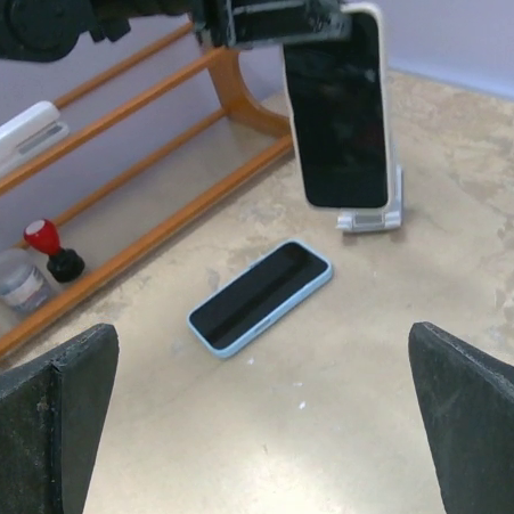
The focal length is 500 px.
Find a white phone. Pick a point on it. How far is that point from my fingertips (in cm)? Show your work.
Where the fingertips would meet: at (262, 332), depth ≈ 15.0 cm
White phone: at (337, 94), depth ≈ 34.9 cm
Ahead = object depth − fingertip depth = 34.9 − 15.0 = 19.9 cm
Right of the fingertips ≈ 5.1 cm
Down from the fingertips ≈ -14.8 cm
Straight-line distance = √(ahead² + right² + down²) = √(19.9² + 5.1² + (-14.8)²) = 25.3 cm
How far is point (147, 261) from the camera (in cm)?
61.5
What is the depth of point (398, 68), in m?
0.78
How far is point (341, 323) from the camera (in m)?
0.47
